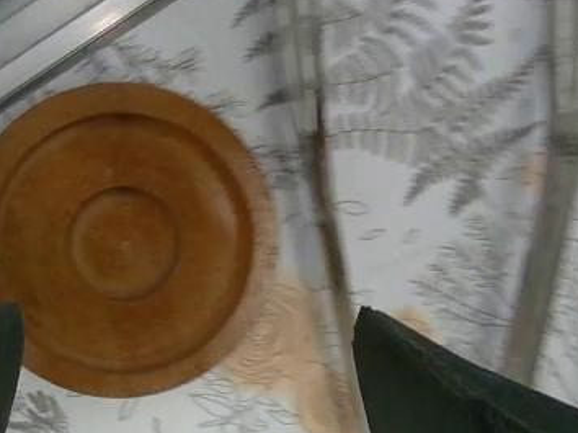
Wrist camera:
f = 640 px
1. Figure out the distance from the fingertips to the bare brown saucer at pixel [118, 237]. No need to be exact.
82 millimeters
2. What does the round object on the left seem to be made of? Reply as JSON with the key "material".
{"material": "wood"}
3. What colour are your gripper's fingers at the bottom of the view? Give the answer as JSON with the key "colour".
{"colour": "black"}
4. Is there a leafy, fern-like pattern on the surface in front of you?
Yes, there is.
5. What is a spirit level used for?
A spirit level is used to check whether a surface is perfectly horizontal or vertical.
